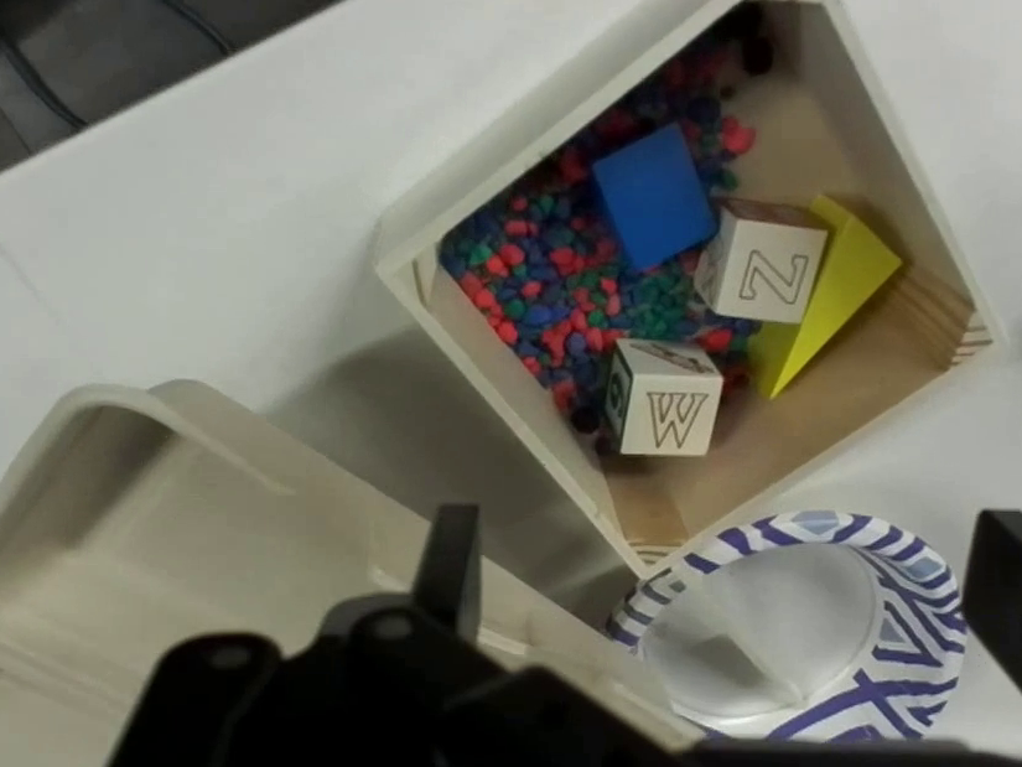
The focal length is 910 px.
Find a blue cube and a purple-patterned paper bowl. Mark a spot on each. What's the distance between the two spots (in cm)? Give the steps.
Blue cube: pixel (652, 195), depth ≈ 27.3 cm
Purple-patterned paper bowl: pixel (902, 620), depth ≈ 37.0 cm
Offset in the image plane ≈ 18.5 cm
Depth offset = 37.0 - 27.3 = 9.7 cm
Straight-line distance = sqrt(offset in the image plane^2 + depth offset^2) = sqrt(18.5^2 + 9.7^2) = 20.9 cm
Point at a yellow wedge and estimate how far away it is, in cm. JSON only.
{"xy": [834, 290], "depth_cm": 28.5}
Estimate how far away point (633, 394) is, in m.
0.29
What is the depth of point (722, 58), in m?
0.28
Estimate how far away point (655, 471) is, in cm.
32.2
